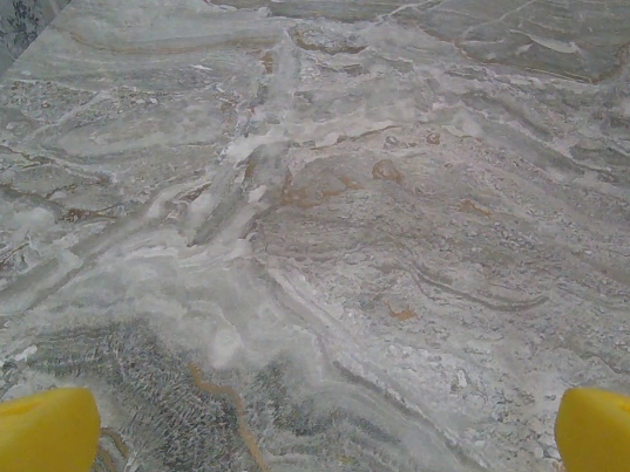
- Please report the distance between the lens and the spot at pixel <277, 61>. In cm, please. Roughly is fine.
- 28cm
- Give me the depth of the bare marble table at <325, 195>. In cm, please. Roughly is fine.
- 21cm
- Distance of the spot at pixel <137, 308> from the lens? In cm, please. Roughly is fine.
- 18cm
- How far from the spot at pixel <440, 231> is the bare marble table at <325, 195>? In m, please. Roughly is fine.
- 0.05m
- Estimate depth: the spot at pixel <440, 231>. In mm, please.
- 194mm
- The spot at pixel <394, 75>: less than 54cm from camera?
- yes
